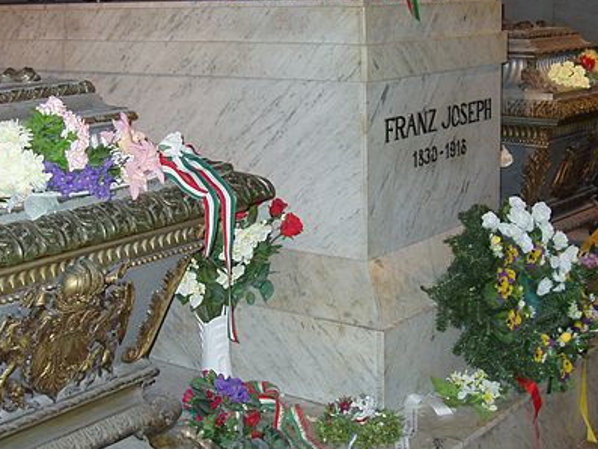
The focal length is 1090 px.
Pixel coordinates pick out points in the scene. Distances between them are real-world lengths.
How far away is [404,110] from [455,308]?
0.79 m

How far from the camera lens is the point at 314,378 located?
4.23m

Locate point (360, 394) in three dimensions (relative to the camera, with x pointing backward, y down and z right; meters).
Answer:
(-4.07, 0.64, 0.23)

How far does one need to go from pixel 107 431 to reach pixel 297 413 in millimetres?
861

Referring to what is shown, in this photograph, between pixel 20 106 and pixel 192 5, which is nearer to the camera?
pixel 20 106

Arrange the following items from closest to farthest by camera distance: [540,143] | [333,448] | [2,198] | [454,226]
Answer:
[2,198] → [333,448] → [454,226] → [540,143]

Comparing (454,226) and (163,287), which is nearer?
(163,287)

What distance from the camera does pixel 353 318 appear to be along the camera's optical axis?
13.5 feet

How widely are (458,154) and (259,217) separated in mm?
897

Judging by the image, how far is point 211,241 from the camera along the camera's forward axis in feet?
11.4

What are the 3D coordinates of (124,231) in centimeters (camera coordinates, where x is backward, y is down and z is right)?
(-310, 2, -50)

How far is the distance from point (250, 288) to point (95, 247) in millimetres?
1409

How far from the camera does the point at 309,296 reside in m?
4.24

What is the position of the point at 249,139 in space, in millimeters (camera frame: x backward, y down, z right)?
(-4331, -338, -198)

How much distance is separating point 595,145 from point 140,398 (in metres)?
3.81

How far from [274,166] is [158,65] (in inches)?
27.8

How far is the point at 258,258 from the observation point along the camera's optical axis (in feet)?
13.6

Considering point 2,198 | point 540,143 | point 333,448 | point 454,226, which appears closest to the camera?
point 2,198

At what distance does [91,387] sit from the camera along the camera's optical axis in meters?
3.34

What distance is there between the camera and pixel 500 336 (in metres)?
4.13

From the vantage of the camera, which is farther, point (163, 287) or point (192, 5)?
point (192, 5)

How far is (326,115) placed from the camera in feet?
13.3

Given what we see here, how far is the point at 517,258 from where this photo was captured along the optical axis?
419 cm
